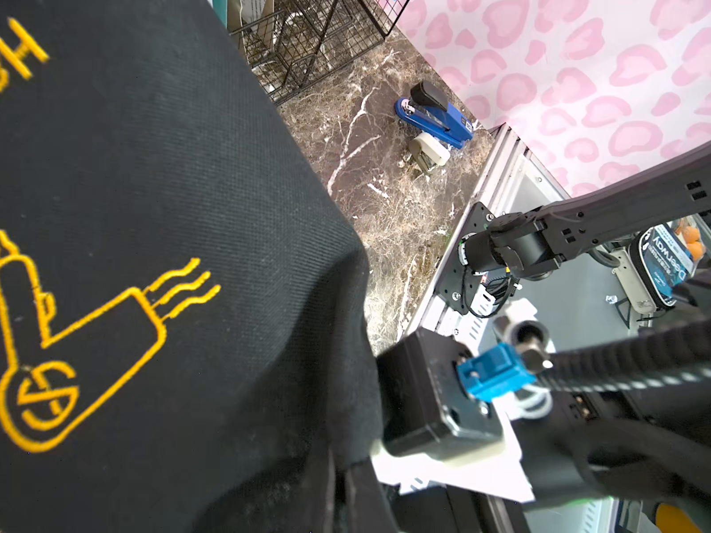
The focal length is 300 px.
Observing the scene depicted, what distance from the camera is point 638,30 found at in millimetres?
480

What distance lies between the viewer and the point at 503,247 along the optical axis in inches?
17.19

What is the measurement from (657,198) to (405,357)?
37.8 cm

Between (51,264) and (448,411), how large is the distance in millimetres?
130

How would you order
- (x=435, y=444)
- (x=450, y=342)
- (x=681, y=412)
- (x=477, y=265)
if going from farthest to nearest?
1. (x=477, y=265)
2. (x=681, y=412)
3. (x=450, y=342)
4. (x=435, y=444)

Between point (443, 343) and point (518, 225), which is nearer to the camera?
point (443, 343)

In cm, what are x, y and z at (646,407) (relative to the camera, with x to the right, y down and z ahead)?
(11.9, 5.4, 13.0)

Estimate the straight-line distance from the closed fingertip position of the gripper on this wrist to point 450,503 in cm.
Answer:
8.0

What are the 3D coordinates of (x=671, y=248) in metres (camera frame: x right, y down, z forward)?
(0.731, -0.041, 0.738)

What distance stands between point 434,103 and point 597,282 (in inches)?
21.35

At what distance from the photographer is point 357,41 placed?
0.517 m

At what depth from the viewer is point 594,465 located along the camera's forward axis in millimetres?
133

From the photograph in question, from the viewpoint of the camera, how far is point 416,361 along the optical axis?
3.58 inches

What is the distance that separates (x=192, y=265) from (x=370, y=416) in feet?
0.222

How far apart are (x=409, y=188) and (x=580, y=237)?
0.244m

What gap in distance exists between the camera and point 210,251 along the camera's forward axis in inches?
3.56

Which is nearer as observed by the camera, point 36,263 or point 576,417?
point 36,263

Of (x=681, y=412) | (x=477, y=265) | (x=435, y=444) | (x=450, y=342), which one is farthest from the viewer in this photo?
(x=477, y=265)

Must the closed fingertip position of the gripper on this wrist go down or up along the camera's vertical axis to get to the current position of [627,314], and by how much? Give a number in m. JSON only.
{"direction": "down", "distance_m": 0.054}

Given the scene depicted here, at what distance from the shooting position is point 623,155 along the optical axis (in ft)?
2.013

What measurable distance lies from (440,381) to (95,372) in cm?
11.0

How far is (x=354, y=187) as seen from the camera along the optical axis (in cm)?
46.3

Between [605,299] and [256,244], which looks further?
[605,299]

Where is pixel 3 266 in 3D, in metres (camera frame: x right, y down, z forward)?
(-0.117, 0.000, 0.092)

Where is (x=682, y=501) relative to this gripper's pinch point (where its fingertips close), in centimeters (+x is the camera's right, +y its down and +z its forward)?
(12.5, 3.0, 2.2)

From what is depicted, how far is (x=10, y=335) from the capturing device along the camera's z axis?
92mm

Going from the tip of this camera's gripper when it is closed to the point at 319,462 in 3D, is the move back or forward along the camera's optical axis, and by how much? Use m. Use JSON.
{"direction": "back", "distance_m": 0.021}
